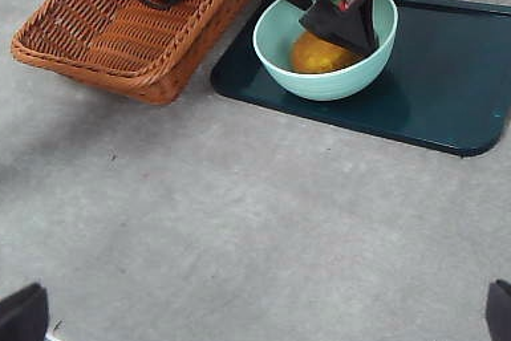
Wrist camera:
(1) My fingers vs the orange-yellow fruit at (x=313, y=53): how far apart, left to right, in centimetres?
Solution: 3.9 to the right
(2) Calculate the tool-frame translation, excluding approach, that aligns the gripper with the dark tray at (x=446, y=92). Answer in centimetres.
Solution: 14.6 to the right / 5.5 down
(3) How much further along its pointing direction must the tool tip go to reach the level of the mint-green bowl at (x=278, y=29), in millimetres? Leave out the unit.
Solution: 426
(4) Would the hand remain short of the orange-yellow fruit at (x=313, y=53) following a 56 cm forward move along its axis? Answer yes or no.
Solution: no
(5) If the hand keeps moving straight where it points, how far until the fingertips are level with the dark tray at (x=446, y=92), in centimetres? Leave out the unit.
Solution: 37.0
